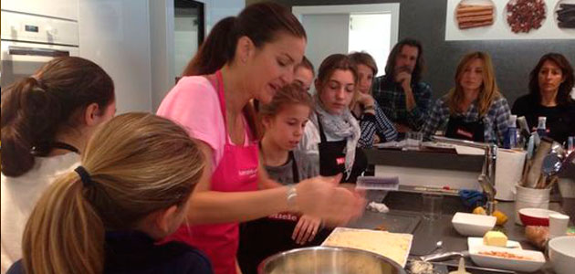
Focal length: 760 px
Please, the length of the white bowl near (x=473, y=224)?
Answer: It measures roughly 0.13 metres.
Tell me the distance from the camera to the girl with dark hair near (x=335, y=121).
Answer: That's 2.98 metres.
